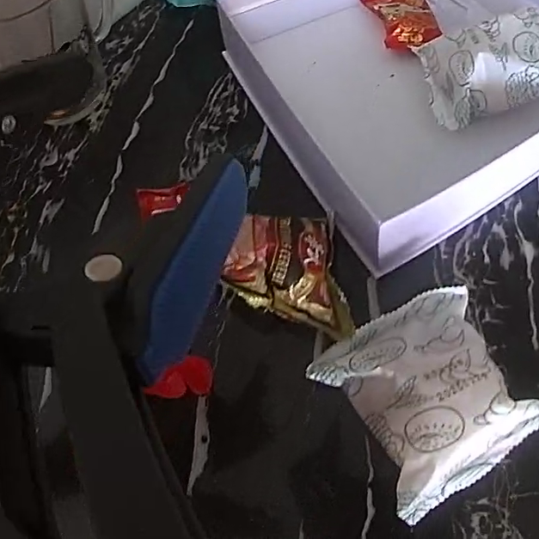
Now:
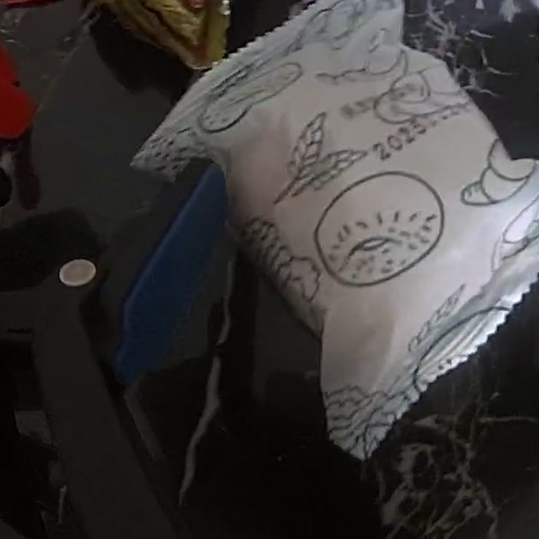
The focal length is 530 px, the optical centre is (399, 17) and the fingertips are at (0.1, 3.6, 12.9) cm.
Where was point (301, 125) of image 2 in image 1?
[403, 380]
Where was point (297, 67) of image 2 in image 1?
[403, 342]
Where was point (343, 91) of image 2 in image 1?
[426, 361]
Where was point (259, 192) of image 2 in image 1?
[378, 402]
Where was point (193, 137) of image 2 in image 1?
[346, 371]
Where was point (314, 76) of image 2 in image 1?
[412, 348]
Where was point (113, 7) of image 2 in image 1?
[263, 305]
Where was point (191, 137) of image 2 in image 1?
[344, 371]
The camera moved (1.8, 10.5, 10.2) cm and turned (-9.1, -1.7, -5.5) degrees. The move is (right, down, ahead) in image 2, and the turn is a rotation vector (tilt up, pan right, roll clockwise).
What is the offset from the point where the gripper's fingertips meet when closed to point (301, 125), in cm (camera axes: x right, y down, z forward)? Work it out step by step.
In image 1: (403, 380)
Lens distortion: too large to triangulate
Depth by eye ≈ 11.3 cm
Right of the camera = (x - centre x) · depth / focal length = (301 - 399) · 11.3 / 530 = -2.1 cm
Down from the camera = (y - centre y) · depth / focal length = (125 - 17) · 11.3 / 530 = 2.3 cm
Offset = (right, down, depth) - fingertips = (-2.1, 2.3, 11.3) - (0.1, 3.6, 12.9) = (-2.2, -1.3, -1.6) cm
If I closed now, would that point be between the fingertips? maybe
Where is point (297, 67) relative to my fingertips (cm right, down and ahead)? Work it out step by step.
In image 1: (403, 342)
Lens distortion: too large to triangulate
Depth by eye ≈ 12.7 cm
Right of the camera = (x - centre x) · depth / focal length = (297 - 399) · 12.7 / 530 = -2.4 cm
Down from the camera = (y - centre y) · depth / focal length = (67 - 17) · 12.7 / 530 = 1.2 cm
Offset = (right, down, depth) - fingertips = (-2.4, 1.2, 12.7) - (0.1, 3.6, 12.9) = (-2.5, -2.4, -0.2) cm
If I closed now, would that point be between the fingertips? no
